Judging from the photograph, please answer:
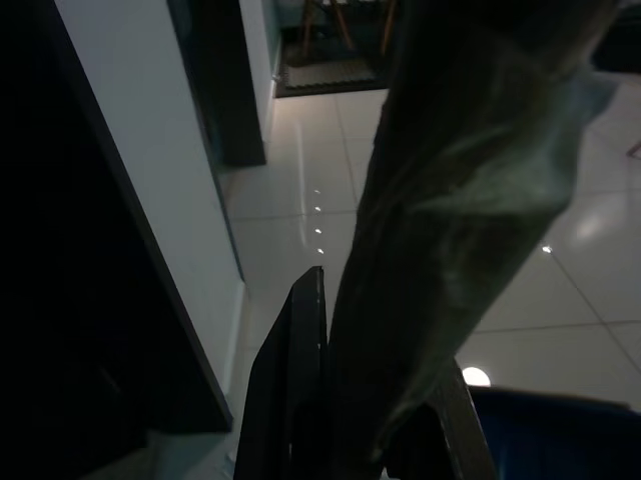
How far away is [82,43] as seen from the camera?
1.365ft

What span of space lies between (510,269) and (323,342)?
0.036m

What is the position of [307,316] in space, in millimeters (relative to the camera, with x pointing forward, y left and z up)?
(86, 2, -16)

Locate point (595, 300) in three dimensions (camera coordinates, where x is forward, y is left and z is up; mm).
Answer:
(1010, -715, -147)

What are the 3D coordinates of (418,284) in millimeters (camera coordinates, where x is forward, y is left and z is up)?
(61, -15, -6)

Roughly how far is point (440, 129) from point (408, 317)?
0.029m

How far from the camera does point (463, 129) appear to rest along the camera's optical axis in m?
0.056

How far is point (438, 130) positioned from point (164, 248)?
0.604 meters

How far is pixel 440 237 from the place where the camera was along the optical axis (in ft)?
0.191

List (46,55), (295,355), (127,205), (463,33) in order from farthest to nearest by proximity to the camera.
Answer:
(127,205) > (46,55) > (295,355) > (463,33)

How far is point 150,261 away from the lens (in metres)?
0.564

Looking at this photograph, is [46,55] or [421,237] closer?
[421,237]

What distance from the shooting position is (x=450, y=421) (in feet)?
0.228

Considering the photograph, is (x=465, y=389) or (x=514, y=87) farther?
(x=465, y=389)

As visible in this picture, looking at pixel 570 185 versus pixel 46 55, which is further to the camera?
pixel 46 55

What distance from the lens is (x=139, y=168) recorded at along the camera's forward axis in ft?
1.777

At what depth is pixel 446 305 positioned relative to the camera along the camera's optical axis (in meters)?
0.061

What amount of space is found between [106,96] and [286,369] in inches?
19.64

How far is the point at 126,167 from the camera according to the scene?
50.2cm

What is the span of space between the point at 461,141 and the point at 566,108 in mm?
15

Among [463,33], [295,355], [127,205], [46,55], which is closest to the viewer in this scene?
[463,33]

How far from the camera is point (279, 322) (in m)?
0.095
